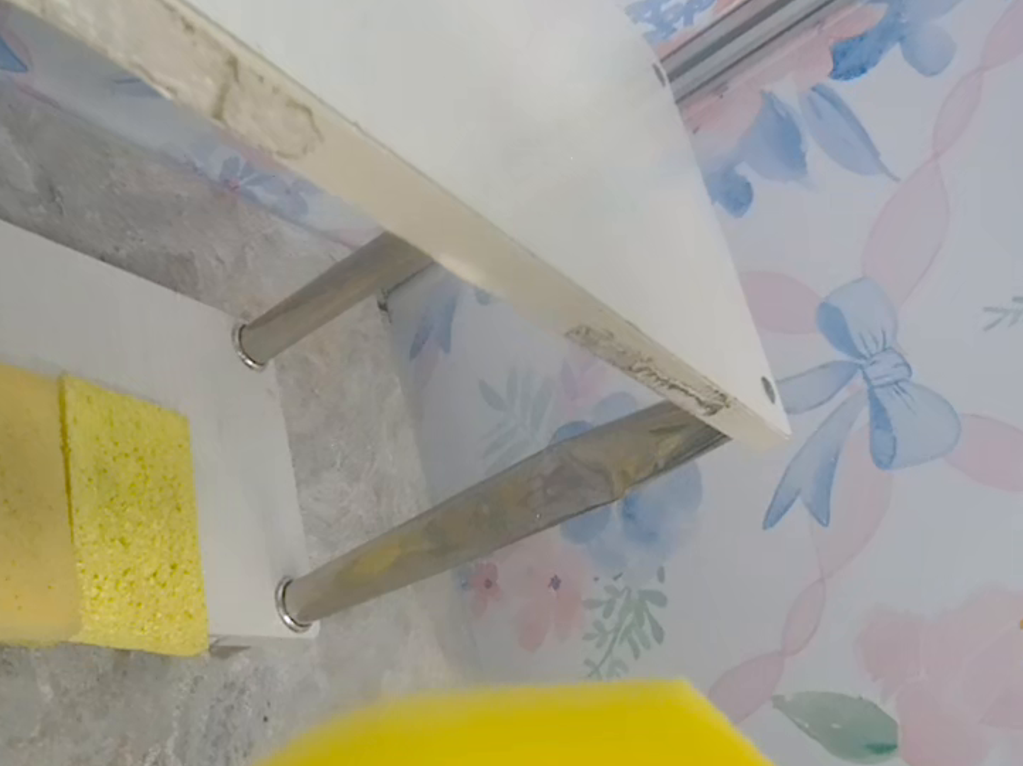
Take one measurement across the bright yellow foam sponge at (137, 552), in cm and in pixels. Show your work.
Physical span ≈ 12.2 cm
Opposite edges: (126, 395), (145, 651)
Span in pixels = √((145 − 126)² + (651 − 395)²) = 257 px
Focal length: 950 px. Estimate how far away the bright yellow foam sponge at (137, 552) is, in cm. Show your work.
Depth = focal length × physical span / span in pixels = 950 × 12.2 / 257 = 45.1 cm
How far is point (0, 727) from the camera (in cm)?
45.7
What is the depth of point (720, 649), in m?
0.776
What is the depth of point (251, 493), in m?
0.558
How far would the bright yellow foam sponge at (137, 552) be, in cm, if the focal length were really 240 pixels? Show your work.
Depth = focal length × physical span / span in pixels = 240 × 12.2 / 257 = 11.4 cm
